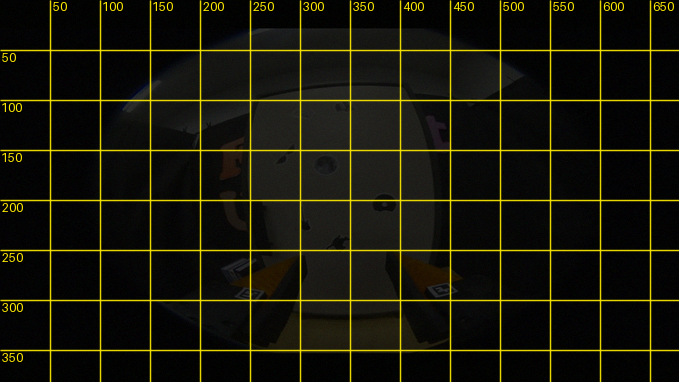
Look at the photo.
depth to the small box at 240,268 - 550mm
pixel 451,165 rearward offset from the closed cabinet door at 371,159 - 461mm
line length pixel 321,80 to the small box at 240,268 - 2186mm
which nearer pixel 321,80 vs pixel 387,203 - pixel 387,203
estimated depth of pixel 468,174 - 780mm
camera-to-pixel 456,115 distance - 794mm
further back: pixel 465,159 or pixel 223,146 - pixel 223,146
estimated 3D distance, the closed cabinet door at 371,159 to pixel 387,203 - 106mm
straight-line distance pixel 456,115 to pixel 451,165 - 410mm
